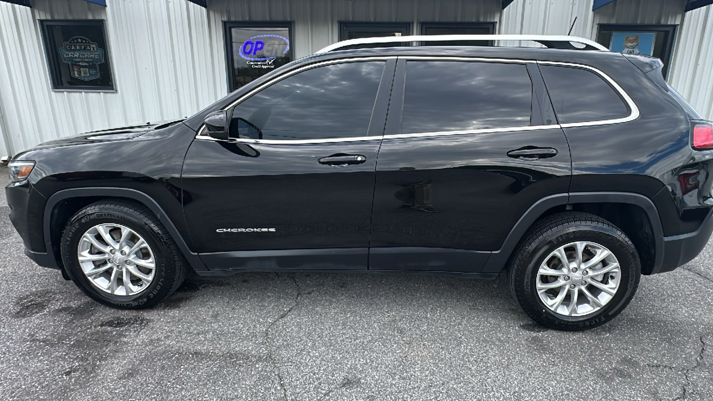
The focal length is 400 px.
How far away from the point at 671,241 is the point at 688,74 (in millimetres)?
5591

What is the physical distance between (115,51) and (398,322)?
7.18 meters

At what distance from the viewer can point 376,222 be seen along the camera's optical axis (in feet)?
8.72

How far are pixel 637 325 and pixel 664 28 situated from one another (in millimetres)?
5882

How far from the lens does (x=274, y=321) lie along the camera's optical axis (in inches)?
113

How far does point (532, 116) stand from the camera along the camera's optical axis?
2.50 m

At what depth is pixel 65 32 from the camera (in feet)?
24.3

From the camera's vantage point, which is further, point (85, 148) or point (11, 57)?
point (11, 57)

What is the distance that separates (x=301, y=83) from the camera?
272 centimetres

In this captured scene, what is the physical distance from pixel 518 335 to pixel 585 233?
0.80 m

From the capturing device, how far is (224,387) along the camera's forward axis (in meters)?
2.25

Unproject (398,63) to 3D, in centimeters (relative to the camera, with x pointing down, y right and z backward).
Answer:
(-93, 29, -268)

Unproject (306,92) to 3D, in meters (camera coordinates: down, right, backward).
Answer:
(-0.73, -0.33, -2.72)

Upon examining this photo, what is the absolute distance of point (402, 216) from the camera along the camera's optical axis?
2.62m

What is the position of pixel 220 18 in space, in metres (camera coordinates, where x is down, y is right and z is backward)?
(-3.06, -2.28, -6.86)

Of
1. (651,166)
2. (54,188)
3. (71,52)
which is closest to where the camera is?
(651,166)

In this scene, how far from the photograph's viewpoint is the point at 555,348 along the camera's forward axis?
2482 mm

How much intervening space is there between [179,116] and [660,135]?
7.28m

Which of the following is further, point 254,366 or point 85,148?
point 85,148

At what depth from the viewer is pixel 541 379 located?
7.30 feet

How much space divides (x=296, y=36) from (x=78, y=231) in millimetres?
5022

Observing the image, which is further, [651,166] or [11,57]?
[11,57]

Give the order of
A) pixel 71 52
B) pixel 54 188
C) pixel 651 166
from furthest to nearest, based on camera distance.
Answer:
1. pixel 71 52
2. pixel 54 188
3. pixel 651 166
